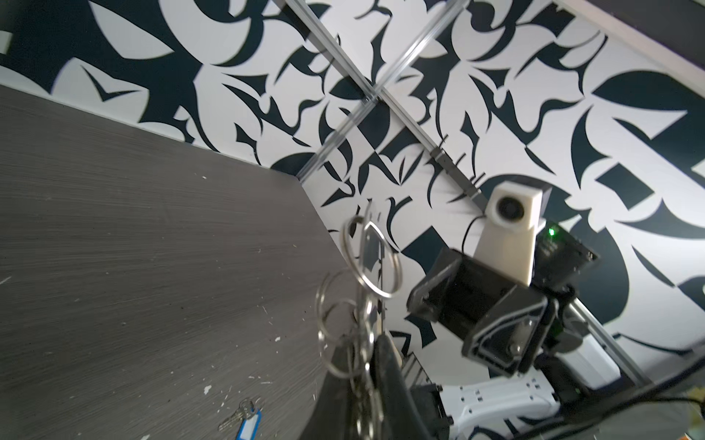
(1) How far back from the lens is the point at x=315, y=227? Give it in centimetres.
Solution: around 83.4 centimetres
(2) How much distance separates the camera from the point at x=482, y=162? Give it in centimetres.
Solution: around 73.6 centimetres
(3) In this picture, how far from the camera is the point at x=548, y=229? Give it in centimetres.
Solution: around 25.7 centimetres
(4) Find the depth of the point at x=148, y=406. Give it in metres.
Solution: around 0.280 metres
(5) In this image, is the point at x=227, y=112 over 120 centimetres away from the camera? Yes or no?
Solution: no
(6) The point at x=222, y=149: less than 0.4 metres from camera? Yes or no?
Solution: no
